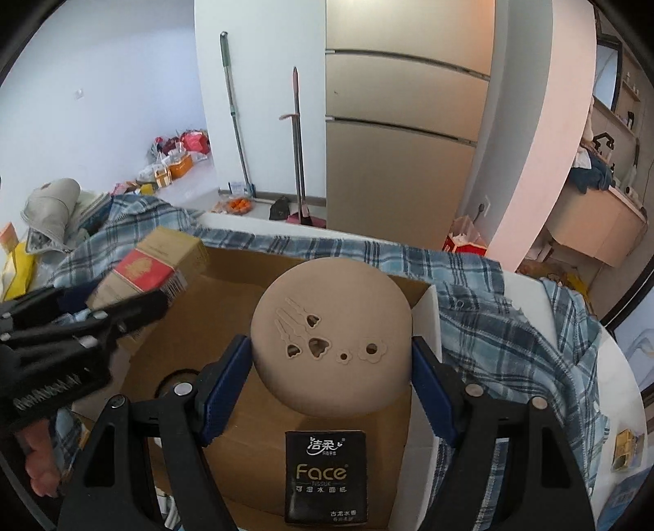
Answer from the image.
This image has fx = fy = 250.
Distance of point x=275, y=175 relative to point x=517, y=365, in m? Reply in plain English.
The vector from point x=517, y=365 to point x=275, y=175 has a length of 1.623 m.
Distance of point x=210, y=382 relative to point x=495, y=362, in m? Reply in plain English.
The vector from point x=495, y=362 to point x=210, y=382 has a length of 0.207 m.
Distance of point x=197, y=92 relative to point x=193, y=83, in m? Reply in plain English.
The vector from point x=193, y=83 to point x=197, y=92 has a length of 0.148 m.
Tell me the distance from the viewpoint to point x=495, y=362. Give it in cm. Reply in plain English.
The z-distance from the camera to point x=495, y=362 is 16.6 cm.
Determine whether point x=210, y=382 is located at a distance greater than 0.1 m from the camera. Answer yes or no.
No
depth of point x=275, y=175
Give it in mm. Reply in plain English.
Measured from the camera, point x=275, y=175 is 1528 mm away.
